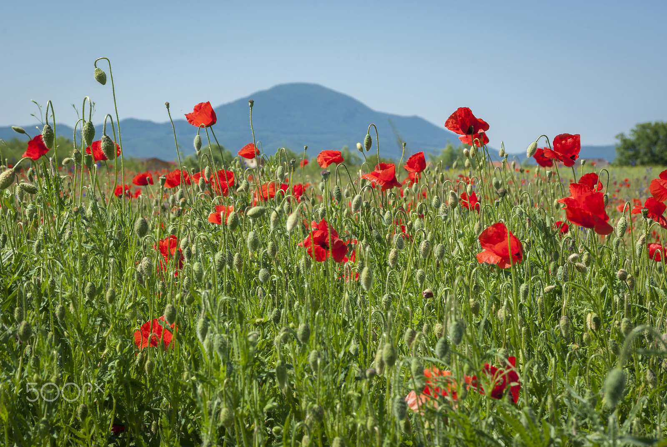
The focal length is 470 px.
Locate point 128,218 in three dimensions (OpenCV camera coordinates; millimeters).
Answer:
(-1106, -25, 2518)

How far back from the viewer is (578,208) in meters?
1.69

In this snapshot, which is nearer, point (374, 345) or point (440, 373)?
point (440, 373)

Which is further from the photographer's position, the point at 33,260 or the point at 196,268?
the point at 33,260

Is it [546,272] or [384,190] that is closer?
[546,272]

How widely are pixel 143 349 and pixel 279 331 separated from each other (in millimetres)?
541

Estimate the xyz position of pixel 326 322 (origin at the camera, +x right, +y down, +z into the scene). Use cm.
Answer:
(-2, 33, 156)

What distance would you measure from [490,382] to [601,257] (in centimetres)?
114

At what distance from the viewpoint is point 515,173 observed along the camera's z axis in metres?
7.39

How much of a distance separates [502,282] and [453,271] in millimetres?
309

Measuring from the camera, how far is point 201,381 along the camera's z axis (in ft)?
4.07

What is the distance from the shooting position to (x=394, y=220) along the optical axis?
272cm

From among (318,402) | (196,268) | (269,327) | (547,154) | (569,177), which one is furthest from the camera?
(569,177)

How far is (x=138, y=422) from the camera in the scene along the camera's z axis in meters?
1.52

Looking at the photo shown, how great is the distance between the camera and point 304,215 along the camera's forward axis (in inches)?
113

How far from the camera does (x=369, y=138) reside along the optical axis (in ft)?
8.43

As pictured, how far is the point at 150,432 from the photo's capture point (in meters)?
1.62

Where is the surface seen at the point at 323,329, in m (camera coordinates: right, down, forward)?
(-0.03, 0.32, 1.38)

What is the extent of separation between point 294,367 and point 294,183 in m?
3.97

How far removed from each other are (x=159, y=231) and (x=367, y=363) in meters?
1.01

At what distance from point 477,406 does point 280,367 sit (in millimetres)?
541

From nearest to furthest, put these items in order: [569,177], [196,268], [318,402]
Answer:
[318,402] → [196,268] → [569,177]

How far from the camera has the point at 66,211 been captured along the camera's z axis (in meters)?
2.06
